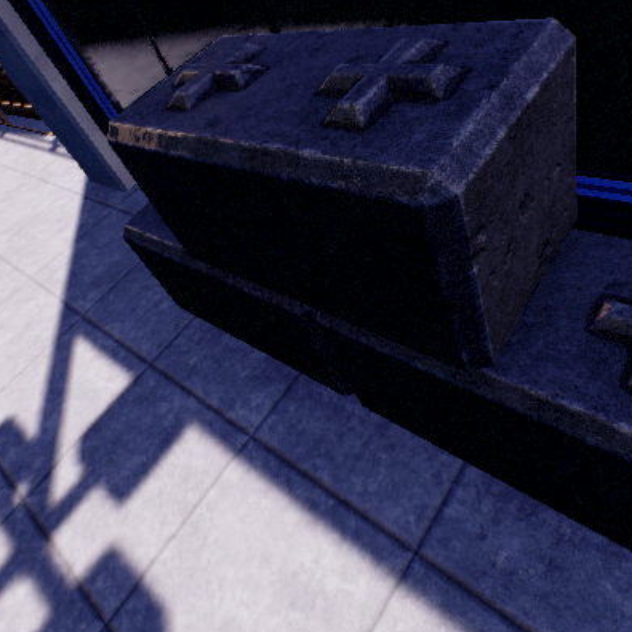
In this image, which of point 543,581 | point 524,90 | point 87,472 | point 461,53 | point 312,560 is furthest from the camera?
point 87,472

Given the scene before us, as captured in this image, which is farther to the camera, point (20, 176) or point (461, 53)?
point (20, 176)

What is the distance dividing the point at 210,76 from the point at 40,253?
4.72 m

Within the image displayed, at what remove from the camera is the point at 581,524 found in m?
2.51

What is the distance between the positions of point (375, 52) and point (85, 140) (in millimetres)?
4923

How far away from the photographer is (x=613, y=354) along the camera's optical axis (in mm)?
1952

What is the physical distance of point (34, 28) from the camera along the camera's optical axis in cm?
482

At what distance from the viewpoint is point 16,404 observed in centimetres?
449

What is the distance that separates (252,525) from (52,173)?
670 centimetres

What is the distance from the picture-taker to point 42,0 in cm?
450

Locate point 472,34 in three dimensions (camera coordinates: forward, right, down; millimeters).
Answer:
(1788, 581, -1047)

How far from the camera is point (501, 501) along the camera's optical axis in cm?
273

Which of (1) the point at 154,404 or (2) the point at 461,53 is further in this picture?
(1) the point at 154,404

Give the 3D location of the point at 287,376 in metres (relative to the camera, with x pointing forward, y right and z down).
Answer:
(3.68, -0.20, 0.40)

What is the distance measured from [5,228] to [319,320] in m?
6.15

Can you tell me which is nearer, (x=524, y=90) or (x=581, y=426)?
(x=524, y=90)

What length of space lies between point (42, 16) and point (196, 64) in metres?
3.38

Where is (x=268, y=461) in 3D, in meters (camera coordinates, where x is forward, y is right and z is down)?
(3.33, -0.30, 0.88)

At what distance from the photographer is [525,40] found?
1638 mm

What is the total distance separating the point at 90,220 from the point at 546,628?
19.4ft

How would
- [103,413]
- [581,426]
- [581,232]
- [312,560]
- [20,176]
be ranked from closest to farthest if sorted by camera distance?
1. [581,426]
2. [581,232]
3. [312,560]
4. [103,413]
5. [20,176]

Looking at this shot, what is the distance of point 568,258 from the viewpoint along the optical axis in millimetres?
2273

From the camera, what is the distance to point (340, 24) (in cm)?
272
